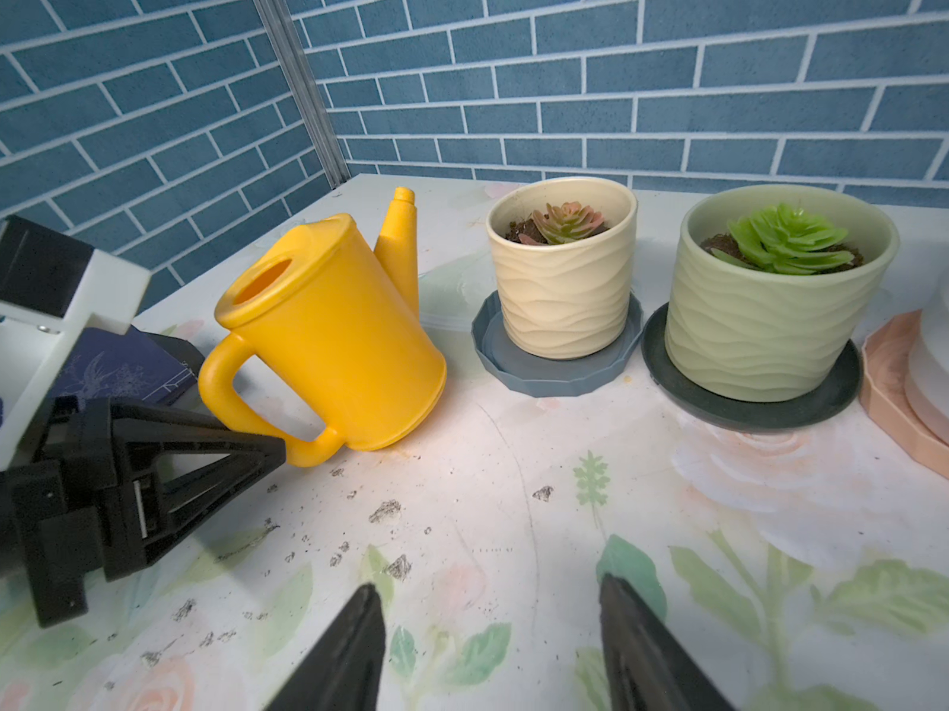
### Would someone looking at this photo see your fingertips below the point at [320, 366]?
Yes.

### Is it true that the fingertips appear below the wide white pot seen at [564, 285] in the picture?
Yes.

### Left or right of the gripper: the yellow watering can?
Left.

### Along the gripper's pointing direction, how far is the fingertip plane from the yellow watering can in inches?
5.6 in.

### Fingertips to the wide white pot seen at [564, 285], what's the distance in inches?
8.3 in.

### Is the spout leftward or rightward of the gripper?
Left.

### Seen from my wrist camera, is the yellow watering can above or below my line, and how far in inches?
Up by 0.7 in.

